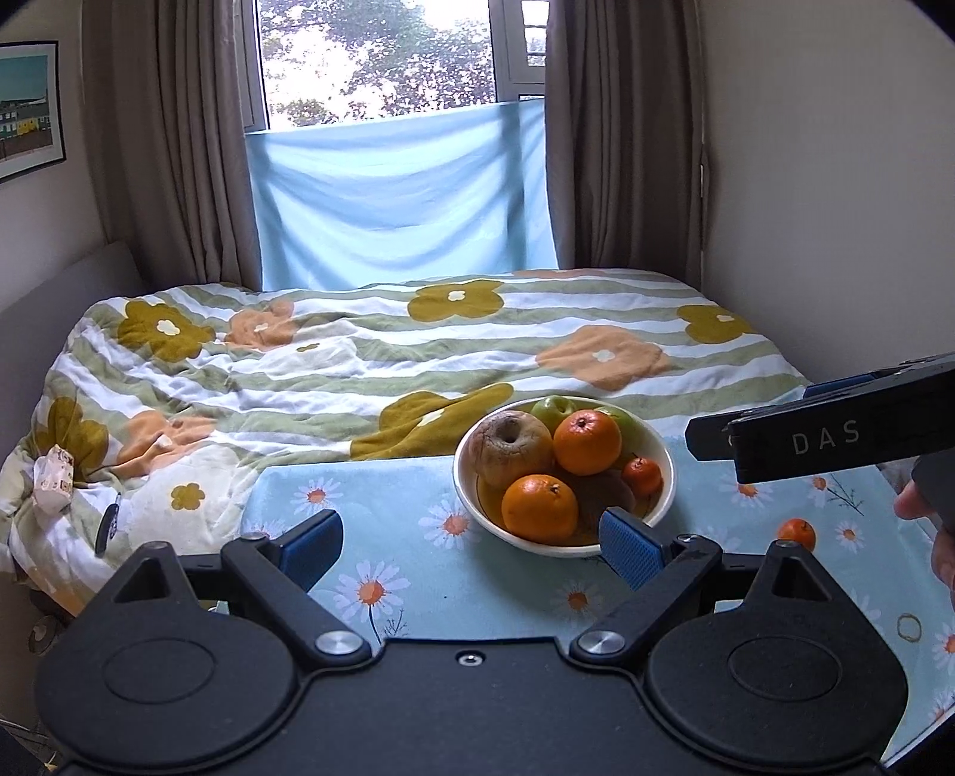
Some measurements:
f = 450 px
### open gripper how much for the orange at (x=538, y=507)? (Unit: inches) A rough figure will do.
2 in

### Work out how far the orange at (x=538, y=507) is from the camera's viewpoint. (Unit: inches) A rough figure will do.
13 in

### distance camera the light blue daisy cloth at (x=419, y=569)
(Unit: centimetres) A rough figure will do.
34 cm

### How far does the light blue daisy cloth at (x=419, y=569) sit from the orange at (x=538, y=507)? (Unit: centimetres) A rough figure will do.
11 cm

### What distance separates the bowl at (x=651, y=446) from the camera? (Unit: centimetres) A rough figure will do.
40 cm

